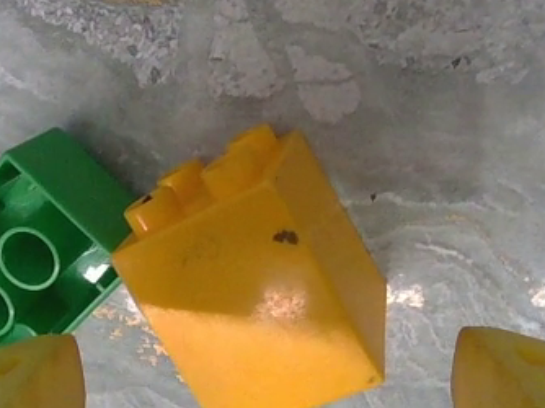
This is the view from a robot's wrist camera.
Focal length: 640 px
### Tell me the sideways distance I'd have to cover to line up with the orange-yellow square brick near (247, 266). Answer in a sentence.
The horizontal offset in the image from the tool tip to the orange-yellow square brick near (247, 266) is 0.3 centimeters left.

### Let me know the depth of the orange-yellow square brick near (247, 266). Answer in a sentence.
The scene depth at the orange-yellow square brick near (247, 266) is 10.0 centimeters.

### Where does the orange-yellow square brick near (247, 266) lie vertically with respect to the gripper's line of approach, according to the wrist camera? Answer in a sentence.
In the gripper frame, the vertical correction needed to align with the orange-yellow square brick near (247, 266) is 0.9 centimeters up.

